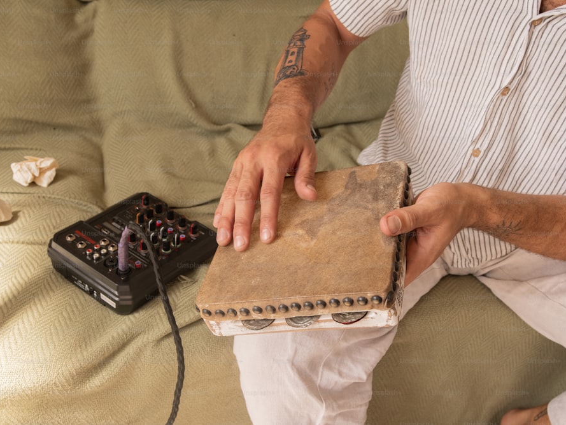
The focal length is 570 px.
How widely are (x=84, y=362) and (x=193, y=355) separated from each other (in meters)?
0.20

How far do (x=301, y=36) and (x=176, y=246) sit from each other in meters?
0.52

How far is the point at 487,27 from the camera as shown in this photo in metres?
1.05

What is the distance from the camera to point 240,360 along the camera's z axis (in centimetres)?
101

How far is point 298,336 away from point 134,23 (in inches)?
38.4

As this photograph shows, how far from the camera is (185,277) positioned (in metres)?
1.18

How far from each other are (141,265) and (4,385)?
0.32m

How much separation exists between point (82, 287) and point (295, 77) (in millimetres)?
606

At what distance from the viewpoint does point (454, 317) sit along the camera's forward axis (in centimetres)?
116

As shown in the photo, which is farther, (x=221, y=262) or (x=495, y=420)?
(x=495, y=420)

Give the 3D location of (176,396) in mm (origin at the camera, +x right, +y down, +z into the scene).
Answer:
(-171, 294, 911)

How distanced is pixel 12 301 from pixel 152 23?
80cm

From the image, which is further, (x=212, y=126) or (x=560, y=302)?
(x=212, y=126)

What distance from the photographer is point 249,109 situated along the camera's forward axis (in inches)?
61.1

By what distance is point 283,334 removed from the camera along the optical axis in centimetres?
98

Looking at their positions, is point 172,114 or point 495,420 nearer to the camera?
point 495,420

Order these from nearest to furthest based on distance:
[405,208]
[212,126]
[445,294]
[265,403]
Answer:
[405,208] < [265,403] < [445,294] < [212,126]

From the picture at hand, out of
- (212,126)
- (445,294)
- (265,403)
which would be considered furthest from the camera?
(212,126)

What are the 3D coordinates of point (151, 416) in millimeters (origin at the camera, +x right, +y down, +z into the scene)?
(-264, 410, 1149)

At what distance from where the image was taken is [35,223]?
127 centimetres

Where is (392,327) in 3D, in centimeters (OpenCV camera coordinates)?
(20, 21, 104)

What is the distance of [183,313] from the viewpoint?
1125 millimetres

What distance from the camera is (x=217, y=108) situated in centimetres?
156
